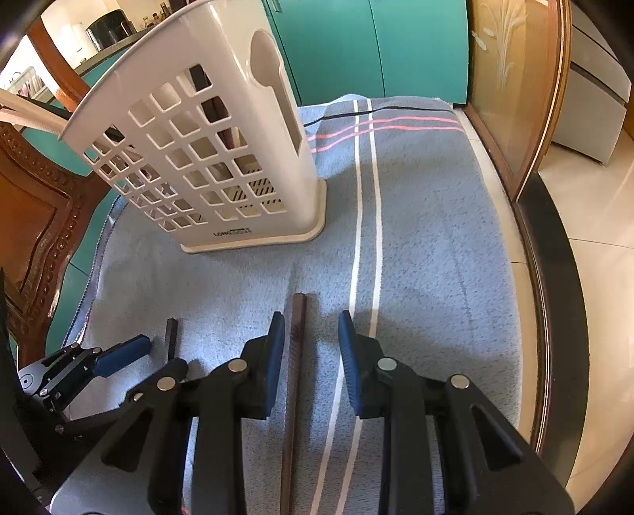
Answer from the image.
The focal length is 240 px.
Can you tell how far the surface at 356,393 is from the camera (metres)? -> Somewhere near 0.072 m.
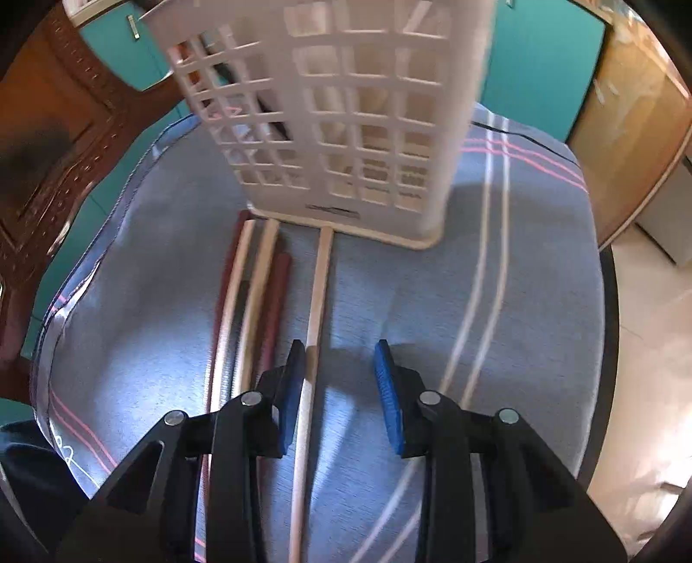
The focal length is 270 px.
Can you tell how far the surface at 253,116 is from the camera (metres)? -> Somewhere near 0.099 m.
